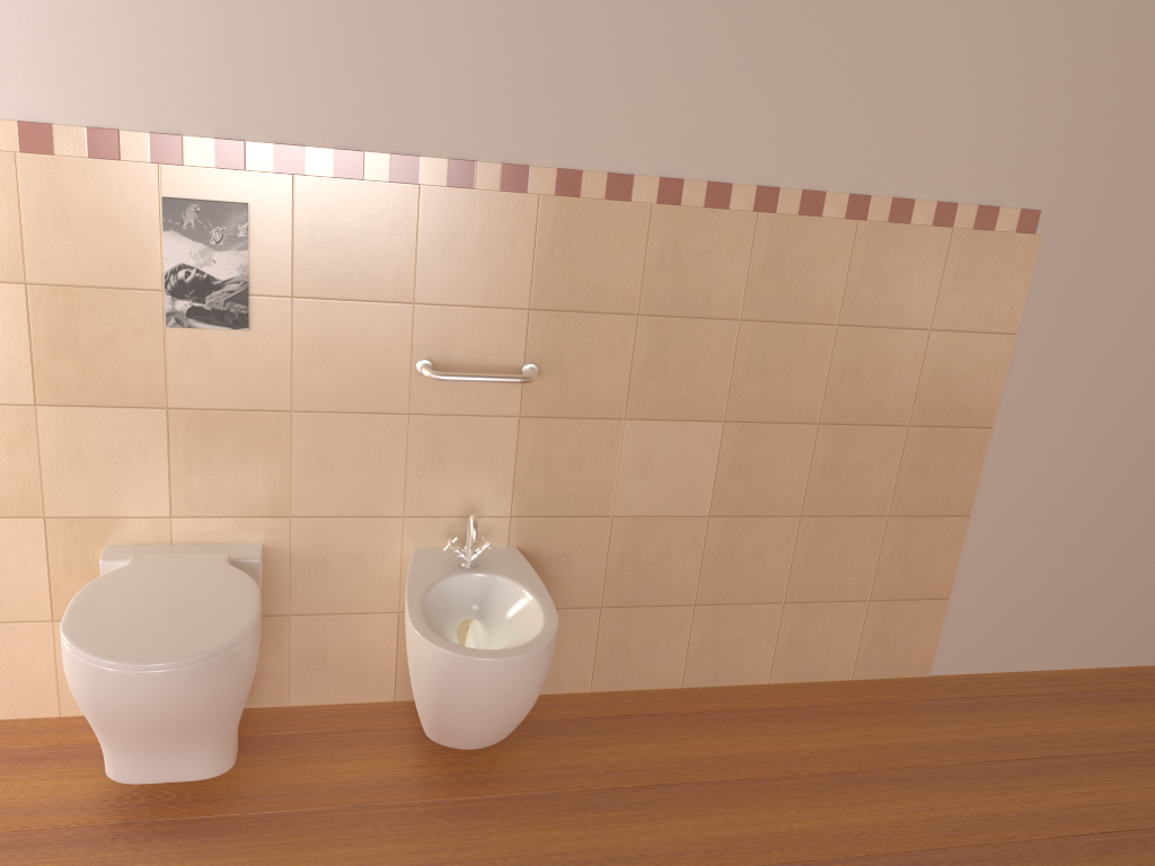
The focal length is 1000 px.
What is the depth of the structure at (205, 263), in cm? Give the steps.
Opposite edges: (205, 200), (205, 327)
Physical size ≈ 27.3 cm
Size in pixels = 327 - 200 = 127 px
Distance from the camera = focal length × physical size / size in pixels = 1000 × 27.3 / 127 = 215.0 cm
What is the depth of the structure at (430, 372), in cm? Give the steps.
Opposite edges: (416, 369), (538, 374)
Physical size ≈ 28.5 cm
Size in pixels = √((538 - 416)² + (374 - 369)²) = 122 px
Distance from the camera = focal length × physical size / size in pixels = 1000 × 28.5 / 122 = 233.6 cm
